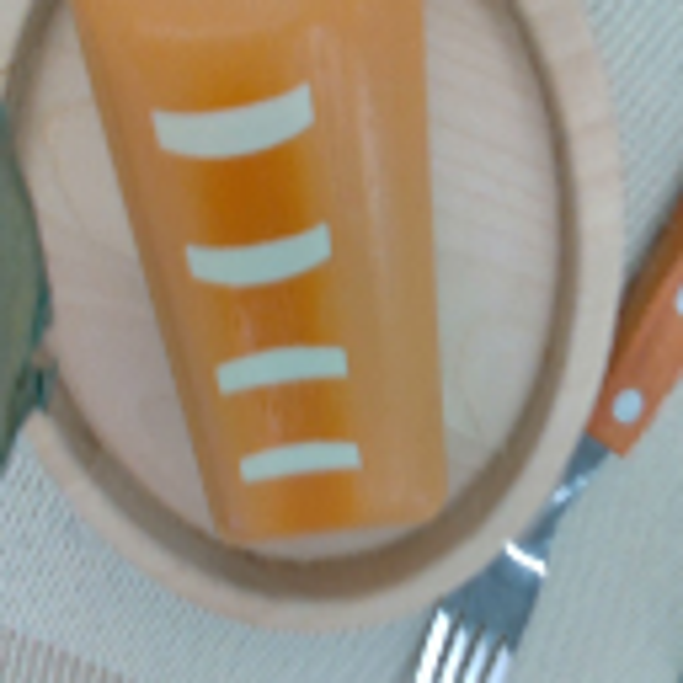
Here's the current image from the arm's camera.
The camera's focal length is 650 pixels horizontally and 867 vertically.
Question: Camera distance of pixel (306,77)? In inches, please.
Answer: Close to 4.0 inches.

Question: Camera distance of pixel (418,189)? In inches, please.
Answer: Close to 4.7 inches.

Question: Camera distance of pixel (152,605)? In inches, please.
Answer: Close to 7.2 inches.

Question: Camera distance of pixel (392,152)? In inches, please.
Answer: Close to 4.4 inches.

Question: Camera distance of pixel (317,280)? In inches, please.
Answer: Close to 4.5 inches.

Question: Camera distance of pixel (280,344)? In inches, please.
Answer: Close to 4.6 inches.

